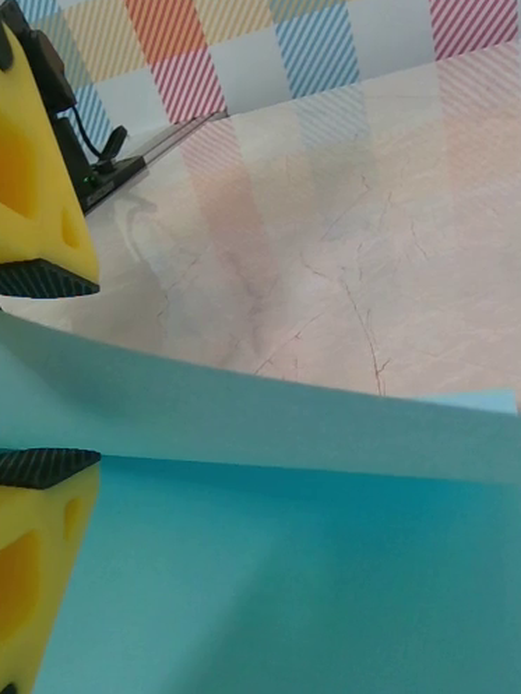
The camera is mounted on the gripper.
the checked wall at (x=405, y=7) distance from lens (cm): 60
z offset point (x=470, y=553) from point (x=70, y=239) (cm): 2
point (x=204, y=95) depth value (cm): 71
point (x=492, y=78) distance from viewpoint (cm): 43
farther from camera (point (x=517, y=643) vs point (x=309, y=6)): point (x=309, y=6)
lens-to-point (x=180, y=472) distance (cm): 15
